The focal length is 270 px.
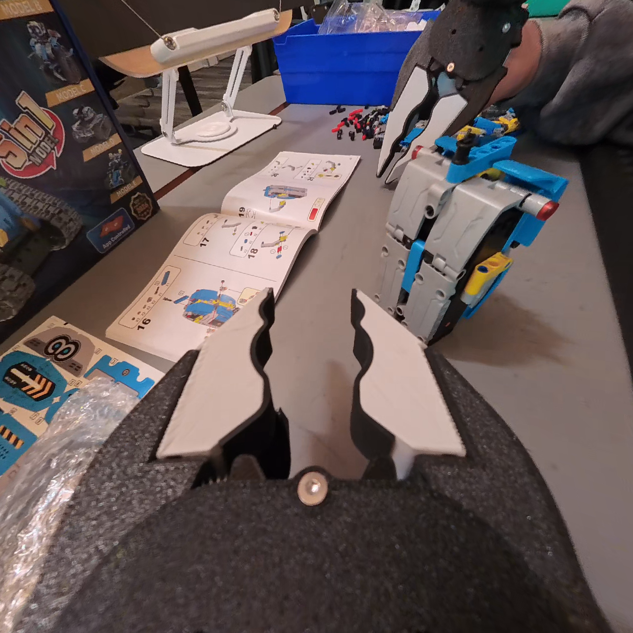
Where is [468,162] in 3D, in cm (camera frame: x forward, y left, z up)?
(11.8, -6.8, 6.9)

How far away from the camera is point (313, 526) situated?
4.7 cm

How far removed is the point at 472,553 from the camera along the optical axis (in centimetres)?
4.3

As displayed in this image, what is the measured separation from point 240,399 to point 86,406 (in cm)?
14.9

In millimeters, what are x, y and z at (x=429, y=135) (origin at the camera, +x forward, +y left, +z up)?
(282, -120, 192)

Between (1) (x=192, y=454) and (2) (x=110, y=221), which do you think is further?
(2) (x=110, y=221)

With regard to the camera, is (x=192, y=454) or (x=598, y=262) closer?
(x=192, y=454)

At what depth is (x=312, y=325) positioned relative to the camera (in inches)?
8.63

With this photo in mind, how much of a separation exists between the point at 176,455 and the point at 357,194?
0.34 metres

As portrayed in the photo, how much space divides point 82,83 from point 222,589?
0.36m

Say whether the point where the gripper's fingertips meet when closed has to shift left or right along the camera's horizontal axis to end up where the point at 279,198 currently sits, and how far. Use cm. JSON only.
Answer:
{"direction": "left", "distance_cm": 4.3}

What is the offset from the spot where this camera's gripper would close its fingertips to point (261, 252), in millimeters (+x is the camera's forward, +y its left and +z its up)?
(104, 53, 47)

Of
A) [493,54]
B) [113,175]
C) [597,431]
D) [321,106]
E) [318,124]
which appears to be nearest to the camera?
[597,431]

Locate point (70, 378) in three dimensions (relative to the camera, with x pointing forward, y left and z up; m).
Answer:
(0.205, 0.190, -0.048)

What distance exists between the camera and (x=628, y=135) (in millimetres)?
300

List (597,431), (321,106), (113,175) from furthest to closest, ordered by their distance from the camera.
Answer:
(321,106) > (113,175) > (597,431)

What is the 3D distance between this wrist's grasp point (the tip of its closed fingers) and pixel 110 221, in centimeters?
27.7

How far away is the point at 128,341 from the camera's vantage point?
0.727ft

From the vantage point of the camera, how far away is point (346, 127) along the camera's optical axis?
470 millimetres

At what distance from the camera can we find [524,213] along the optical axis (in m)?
0.13

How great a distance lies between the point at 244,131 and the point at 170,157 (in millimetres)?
142

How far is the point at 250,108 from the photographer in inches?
22.38

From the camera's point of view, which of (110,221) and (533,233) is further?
(110,221)

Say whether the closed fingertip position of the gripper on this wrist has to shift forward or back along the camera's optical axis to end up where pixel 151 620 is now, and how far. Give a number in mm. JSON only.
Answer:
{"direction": "back", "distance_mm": 115}

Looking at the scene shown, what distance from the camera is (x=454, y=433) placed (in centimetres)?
6.6

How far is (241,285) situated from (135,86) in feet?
12.44

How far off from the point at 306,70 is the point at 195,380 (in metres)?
0.66
